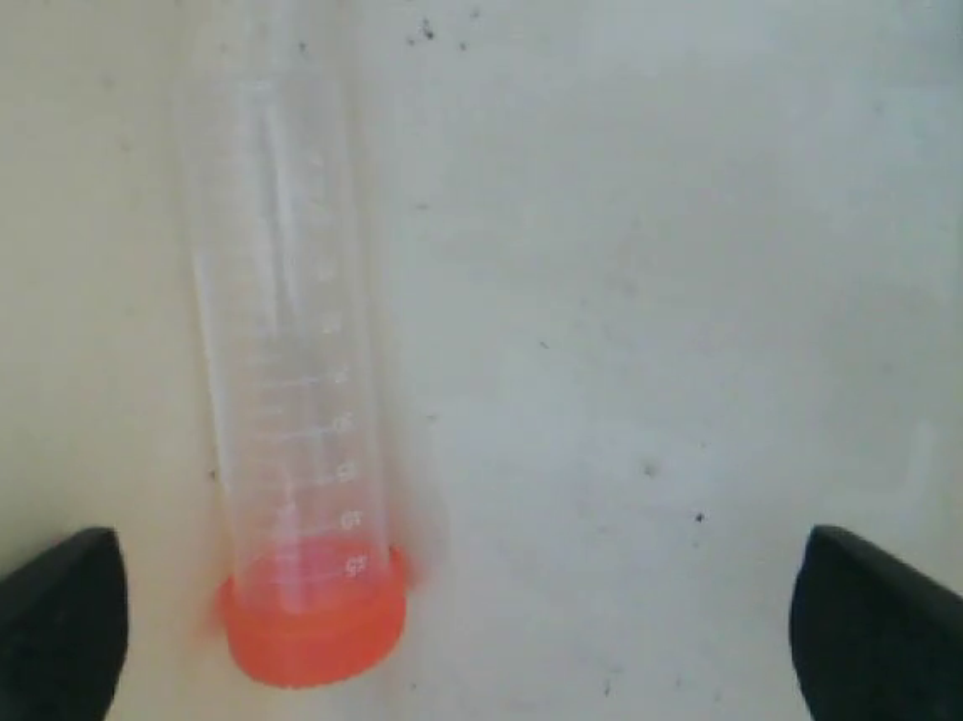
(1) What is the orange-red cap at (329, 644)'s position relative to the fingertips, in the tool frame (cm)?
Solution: 2.1 cm left, 1.6 cm down and 0.8 cm forward.
